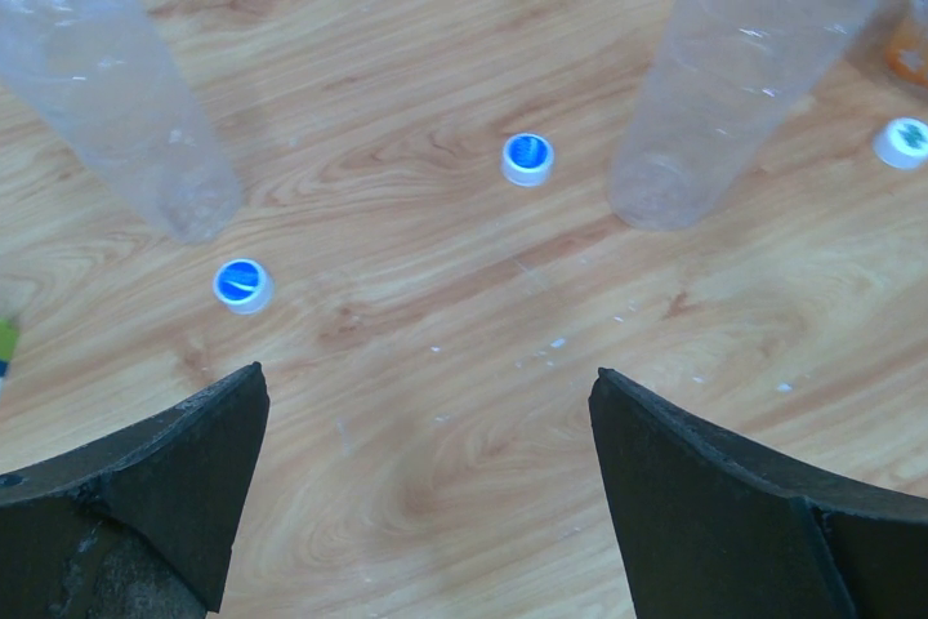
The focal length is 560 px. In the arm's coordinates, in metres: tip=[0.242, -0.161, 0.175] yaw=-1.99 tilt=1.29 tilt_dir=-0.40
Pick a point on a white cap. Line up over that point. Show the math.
White cap: at (908, 142)
Going straight down, the gripper lands at: (445, 465)
Error right in the picture ≈ 0.290 m
Error up in the picture ≈ 0.195 m
Picture right, in the arm's axes = (cos(yaw), sin(yaw)) = (cos(-1.99), sin(-1.99)) = (-0.407, -0.913)
Picture up, in the arm's axes = (-sin(yaw), cos(yaw)) = (0.913, -0.407)
Move = error right × picture right + error up × picture up = 0.290 × (-0.407, -0.913) + 0.195 × (0.913, -0.407) = (0.060, -0.344) m
Goal = tip + move = (0.242, -0.161) + (0.060, -0.344) = (0.302, -0.505) m
Distance to move = √(0.060² + (-0.344)²) = 0.349 m
Lined up before the move (within 0.02 m)? 0.349 ≥ 0.02, so no
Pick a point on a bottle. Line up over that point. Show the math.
Bottle: at (76, 52)
Going straight down, the gripper lands at: (445, 465)
Error right in the picture ≈ -0.137 m
Error up in the picture ≈ 0.130 m
Picture right, in the arm's axes = (cos(yaw), sin(yaw)) = (cos(-1.99), sin(-1.99)) = (-0.407, -0.913)
Picture up, in the arm's axes = (-sin(yaw), cos(yaw)) = (0.913, -0.407)
Move = error right × picture right + error up × picture up = -0.137 × (-0.407, -0.913) + 0.130 × (0.913, -0.407) = (0.174, 0.072) m
Goal = tip + move = (0.242, -0.161) + (0.174, 0.072) = (0.416, -0.089) m
Distance to move = √(0.174² + 0.072²) = 0.188 m
Lined up before the move (within 0.02 m)? 0.188 ≥ 0.02, so no
